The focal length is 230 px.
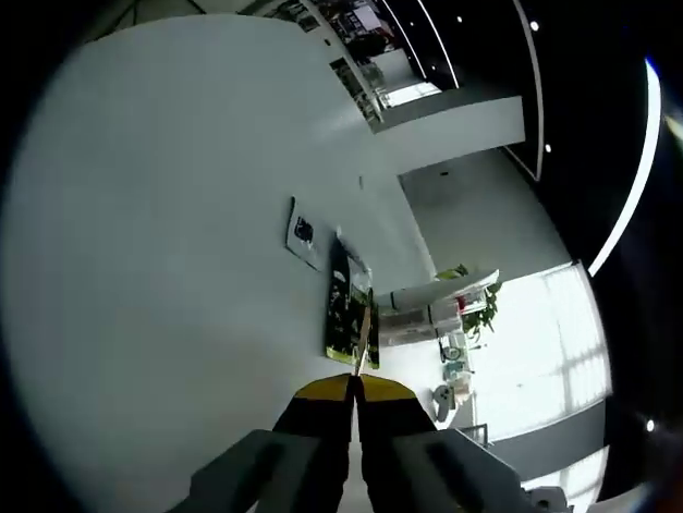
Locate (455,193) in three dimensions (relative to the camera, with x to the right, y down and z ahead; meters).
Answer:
(1.604, -0.915, 2.892)

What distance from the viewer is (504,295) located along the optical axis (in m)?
2.068

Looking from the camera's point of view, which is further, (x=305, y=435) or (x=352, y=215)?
(x=352, y=215)

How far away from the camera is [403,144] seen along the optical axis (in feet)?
7.996

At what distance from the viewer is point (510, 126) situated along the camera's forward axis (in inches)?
76.69

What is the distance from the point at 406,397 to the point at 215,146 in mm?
194

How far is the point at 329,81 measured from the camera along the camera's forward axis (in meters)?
0.519

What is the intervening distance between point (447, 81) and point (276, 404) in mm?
5754

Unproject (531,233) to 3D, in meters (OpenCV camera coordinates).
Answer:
(2.349, -0.324, 2.144)

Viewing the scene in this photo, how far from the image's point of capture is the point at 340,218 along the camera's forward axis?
30.8 cm

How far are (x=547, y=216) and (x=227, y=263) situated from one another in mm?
3430

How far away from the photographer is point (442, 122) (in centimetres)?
213.0

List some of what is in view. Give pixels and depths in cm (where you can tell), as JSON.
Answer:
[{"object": "small white packet", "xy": [304, 230], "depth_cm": 21.9}, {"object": "green sachet", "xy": [345, 309], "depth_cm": 24.2}, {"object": "thin gold-brown sachet", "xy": [363, 337]}]

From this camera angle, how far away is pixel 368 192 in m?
0.488

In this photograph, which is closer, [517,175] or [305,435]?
[305,435]

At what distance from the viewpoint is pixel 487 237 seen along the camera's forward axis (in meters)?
2.431

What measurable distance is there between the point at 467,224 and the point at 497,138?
1249 millimetres
